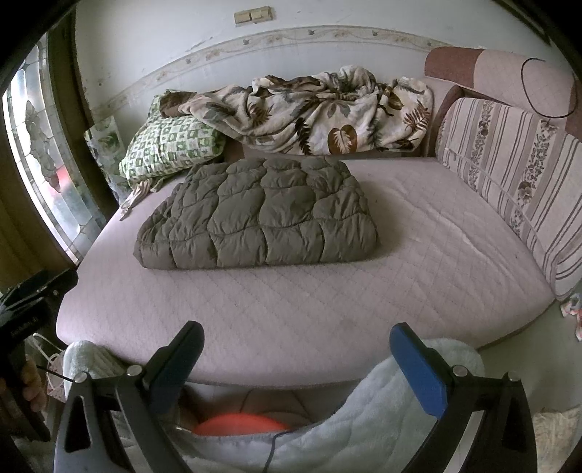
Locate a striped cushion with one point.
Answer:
(517, 182)

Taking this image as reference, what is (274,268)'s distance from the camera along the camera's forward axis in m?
0.434

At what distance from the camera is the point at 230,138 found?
0.821 meters

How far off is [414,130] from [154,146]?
1069 millimetres

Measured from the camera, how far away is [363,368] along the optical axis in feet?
0.943

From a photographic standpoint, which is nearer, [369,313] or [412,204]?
[369,313]

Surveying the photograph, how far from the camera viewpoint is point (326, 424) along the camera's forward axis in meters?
0.219

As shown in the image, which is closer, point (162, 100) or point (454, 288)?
point (454, 288)

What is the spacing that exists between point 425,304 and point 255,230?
0.322 metres

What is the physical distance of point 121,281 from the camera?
0.476 metres

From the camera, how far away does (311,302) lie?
1.210ft

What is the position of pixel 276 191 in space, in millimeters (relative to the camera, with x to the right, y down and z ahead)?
(-36, -120, 433)

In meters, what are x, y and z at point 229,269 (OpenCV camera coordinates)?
(-0.133, 0.036, 0.444)

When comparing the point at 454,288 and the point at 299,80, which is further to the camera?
the point at 299,80

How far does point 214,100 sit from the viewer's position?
0.751 m

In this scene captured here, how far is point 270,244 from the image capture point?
392mm

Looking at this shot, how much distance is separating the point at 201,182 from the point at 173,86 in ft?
2.868

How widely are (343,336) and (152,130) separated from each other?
1.111m
